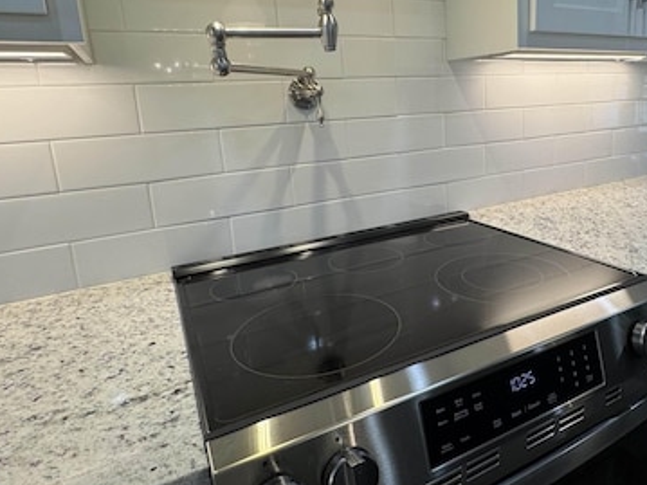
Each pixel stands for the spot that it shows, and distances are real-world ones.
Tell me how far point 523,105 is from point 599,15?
373mm

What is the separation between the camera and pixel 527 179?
1.40 metres

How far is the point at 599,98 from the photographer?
141cm

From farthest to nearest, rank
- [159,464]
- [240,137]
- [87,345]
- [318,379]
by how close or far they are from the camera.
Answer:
[240,137]
[87,345]
[318,379]
[159,464]

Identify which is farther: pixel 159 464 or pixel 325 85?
pixel 325 85

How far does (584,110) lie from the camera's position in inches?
55.3

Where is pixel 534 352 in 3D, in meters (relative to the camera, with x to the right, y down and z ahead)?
(0.30, 0.15, 0.66)

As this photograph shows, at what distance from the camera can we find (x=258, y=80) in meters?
1.08

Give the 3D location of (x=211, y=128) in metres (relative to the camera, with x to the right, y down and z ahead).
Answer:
(-0.23, -0.25, 1.08)

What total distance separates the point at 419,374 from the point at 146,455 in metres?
0.31

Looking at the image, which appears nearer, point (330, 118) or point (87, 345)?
point (87, 345)

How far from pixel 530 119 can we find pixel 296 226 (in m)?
0.77

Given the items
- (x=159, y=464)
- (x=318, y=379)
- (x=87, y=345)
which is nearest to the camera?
(x=159, y=464)

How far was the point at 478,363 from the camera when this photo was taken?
2.10 feet

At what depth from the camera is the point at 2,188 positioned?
39.2 inches

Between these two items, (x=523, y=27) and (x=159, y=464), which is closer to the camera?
(x=159, y=464)

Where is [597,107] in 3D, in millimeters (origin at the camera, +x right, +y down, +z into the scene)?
(898, -441, 1417)

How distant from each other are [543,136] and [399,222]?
0.55 metres

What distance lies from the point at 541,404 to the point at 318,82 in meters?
0.82

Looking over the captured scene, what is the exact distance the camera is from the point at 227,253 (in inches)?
45.8

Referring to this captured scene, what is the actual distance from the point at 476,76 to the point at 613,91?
0.56 meters

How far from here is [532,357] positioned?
26.1 inches

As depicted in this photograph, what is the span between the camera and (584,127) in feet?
4.67
